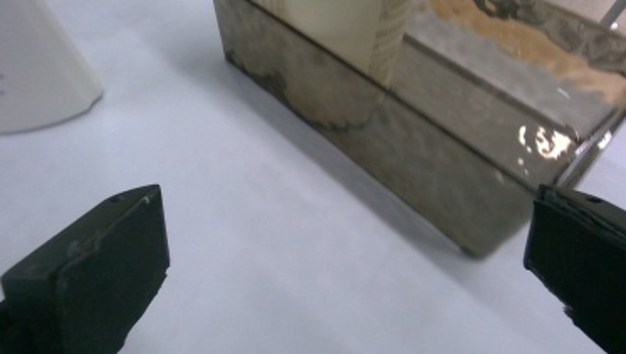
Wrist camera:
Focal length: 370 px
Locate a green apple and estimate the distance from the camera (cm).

No green apple in this image.

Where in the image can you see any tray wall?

(x=428, y=160)

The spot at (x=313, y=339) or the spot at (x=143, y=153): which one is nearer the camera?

The spot at (x=313, y=339).

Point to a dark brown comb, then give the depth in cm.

No dark brown comb in this image.

